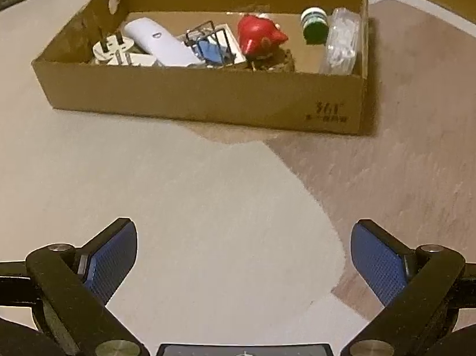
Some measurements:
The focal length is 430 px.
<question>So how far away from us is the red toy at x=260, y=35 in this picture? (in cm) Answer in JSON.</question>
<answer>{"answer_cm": 45.2}</answer>
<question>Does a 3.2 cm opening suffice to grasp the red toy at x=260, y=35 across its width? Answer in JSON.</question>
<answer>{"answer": false}</answer>
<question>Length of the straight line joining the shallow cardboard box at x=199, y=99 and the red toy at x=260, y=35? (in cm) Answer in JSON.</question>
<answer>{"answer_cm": 10.7}</answer>
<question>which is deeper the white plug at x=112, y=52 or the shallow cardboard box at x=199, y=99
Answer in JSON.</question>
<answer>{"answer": "white plug"}</answer>
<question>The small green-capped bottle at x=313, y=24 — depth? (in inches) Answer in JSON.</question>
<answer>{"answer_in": 18.9}</answer>
